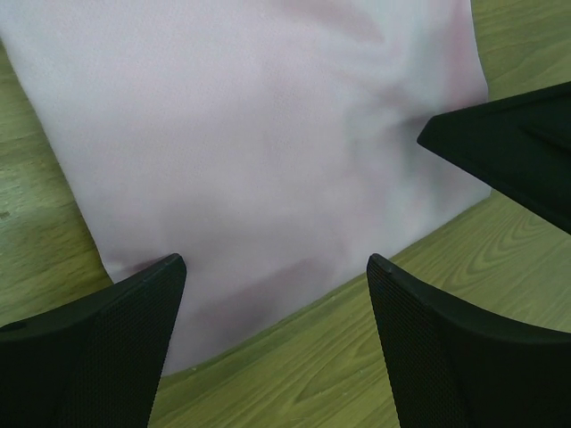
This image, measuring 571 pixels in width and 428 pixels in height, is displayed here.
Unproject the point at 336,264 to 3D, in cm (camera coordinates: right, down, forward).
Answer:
(2.7, 2.6, 19.4)

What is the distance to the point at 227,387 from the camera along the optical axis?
172 millimetres

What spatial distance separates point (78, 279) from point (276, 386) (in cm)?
11.2

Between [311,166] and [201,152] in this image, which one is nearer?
[201,152]

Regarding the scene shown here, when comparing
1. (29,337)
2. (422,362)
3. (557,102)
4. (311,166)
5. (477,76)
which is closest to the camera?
(29,337)

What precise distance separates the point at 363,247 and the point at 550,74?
9.36 inches

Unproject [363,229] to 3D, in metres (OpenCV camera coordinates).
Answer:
(0.043, 0.006, 0.198)

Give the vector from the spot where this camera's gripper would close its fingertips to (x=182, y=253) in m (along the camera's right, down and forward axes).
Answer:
(-0.039, -0.003, 0.002)

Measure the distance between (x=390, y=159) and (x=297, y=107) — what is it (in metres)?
0.07

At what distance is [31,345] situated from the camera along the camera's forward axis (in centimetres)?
6.3

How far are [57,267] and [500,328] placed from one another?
0.14 m

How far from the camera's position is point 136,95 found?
0.441 feet

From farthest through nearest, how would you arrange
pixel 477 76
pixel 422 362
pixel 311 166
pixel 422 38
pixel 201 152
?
pixel 477 76, pixel 422 38, pixel 311 166, pixel 201 152, pixel 422 362

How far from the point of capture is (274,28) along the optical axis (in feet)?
0.51

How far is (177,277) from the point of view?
14.2 centimetres

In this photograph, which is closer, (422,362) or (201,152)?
(422,362)

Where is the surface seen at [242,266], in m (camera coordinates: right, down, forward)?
(-0.022, 0.023, 0.168)

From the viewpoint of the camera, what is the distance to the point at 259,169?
16.3 cm

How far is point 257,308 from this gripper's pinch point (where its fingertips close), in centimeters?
3.8

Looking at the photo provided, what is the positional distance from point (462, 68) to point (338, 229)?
131 millimetres

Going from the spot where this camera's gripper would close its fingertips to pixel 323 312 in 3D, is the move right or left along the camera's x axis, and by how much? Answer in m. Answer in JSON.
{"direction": "right", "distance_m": 0.026}

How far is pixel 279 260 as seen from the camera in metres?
0.18

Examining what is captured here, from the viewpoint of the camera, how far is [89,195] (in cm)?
13.2

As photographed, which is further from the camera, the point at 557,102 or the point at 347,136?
the point at 347,136

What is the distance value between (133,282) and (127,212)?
38 mm

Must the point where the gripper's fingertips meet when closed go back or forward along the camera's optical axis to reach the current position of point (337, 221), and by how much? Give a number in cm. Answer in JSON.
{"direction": "forward", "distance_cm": 4.0}

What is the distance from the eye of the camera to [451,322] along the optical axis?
7.7cm
